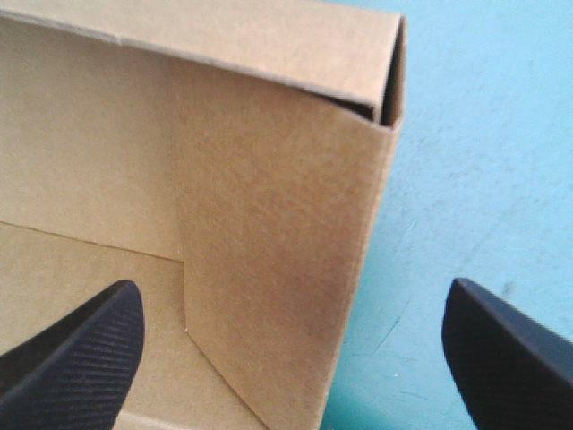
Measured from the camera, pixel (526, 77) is 11 in away.
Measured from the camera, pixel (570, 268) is 11 in away.
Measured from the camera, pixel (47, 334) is 4 in away.
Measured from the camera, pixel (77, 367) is 3 in away.
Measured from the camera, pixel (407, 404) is 11 in away.
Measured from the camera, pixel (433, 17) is 12 in away.
